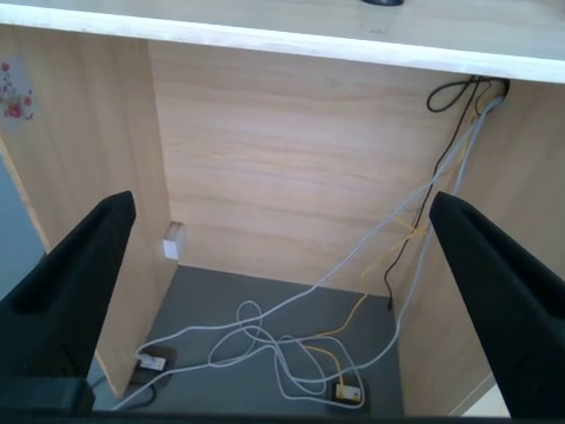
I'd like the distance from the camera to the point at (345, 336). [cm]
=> 118.2 cm
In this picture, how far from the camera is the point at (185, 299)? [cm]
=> 122.8 cm
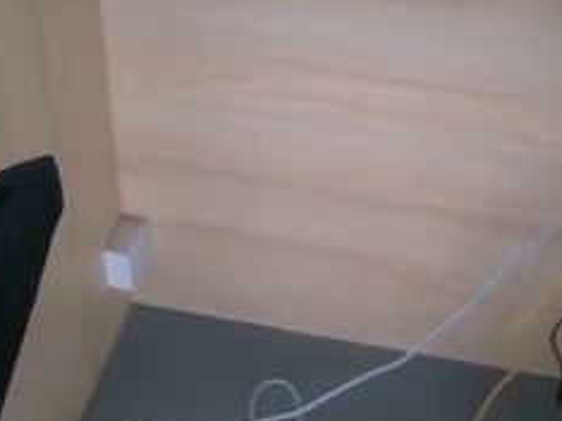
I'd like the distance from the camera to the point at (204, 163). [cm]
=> 111.1 cm
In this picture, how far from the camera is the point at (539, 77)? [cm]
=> 93.0 cm
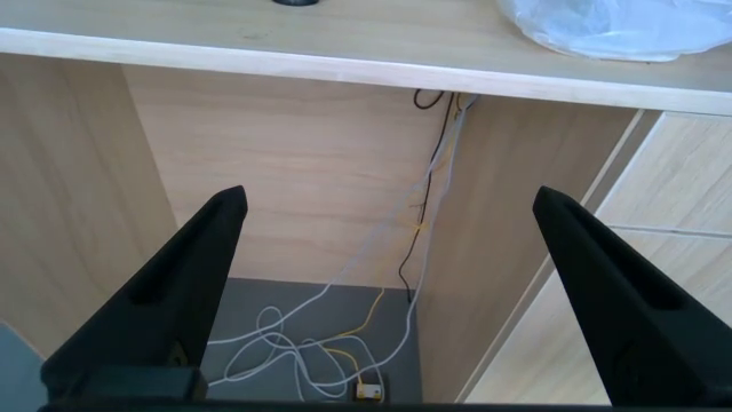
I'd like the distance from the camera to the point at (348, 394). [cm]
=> 104.3 cm
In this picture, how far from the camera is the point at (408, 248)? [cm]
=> 112.3 cm
